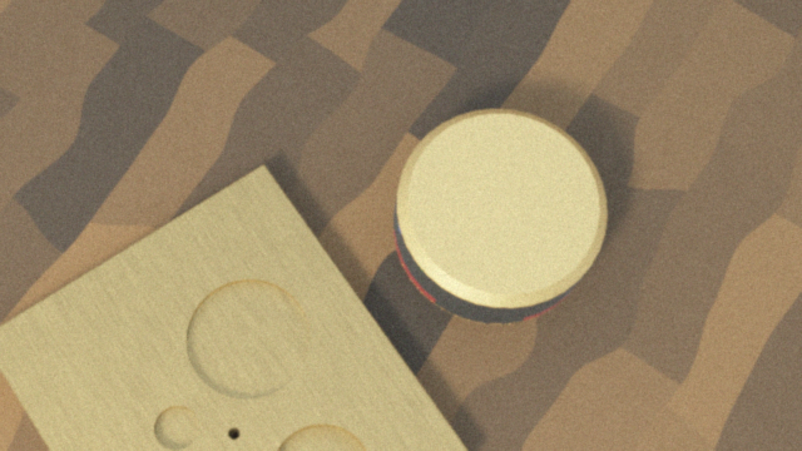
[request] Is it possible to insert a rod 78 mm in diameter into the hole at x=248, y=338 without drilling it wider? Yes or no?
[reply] no
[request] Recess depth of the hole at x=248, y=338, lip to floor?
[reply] 4 mm
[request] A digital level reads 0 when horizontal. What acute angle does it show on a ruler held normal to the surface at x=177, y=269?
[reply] 90 deg
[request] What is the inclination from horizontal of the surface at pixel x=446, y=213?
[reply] 0 deg
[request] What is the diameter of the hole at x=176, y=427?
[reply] 17 mm
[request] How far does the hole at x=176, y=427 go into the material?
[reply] 4 mm
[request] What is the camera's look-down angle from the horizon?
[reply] 70 deg
